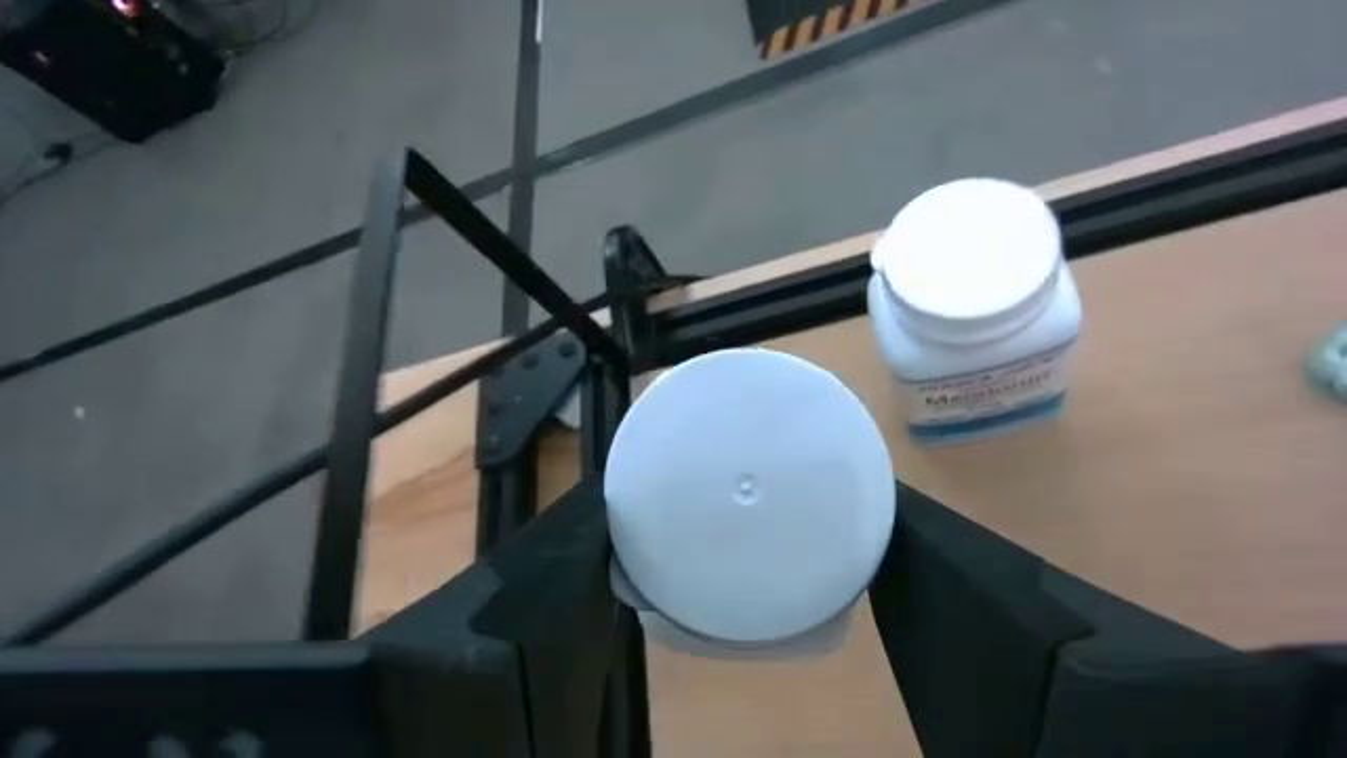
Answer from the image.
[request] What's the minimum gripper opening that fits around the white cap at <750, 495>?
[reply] 0.038m
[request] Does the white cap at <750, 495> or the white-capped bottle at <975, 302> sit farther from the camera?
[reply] the white-capped bottle
